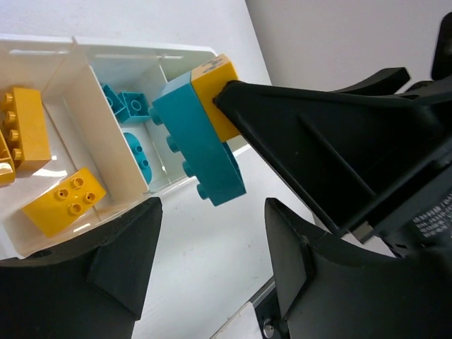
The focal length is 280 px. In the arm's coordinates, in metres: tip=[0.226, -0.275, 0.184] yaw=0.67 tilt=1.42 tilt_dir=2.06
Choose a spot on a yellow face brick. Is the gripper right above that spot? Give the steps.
Yellow face brick: at (61, 205)
Spot straight below the gripper: (216, 203)
Gap right in the image ≈ -0.032 m
Gap up in the image ≈ 0.024 m
Image right, in the arm's axes = (cos(yaw), sin(yaw)) = (cos(0.67), sin(0.67)) = (0.784, 0.621)
Image up, in the arm's axes = (-sin(yaw), cos(yaw)) = (-0.621, 0.784)
Move = gap right * image right + gap up * image up = -0.032 * (0.784, 0.621) + 0.024 * (-0.621, 0.784) = (-0.040, -0.001) m
Goal = tip + move = (0.226, -0.275) + (-0.040, -0.001) = (0.186, -0.276) m
Distance to move = sqrt((-0.040)^2 + (-0.001)^2) = 0.040 m
Lined up (within 0.02 m)? 0.040 >= 0.02, so no
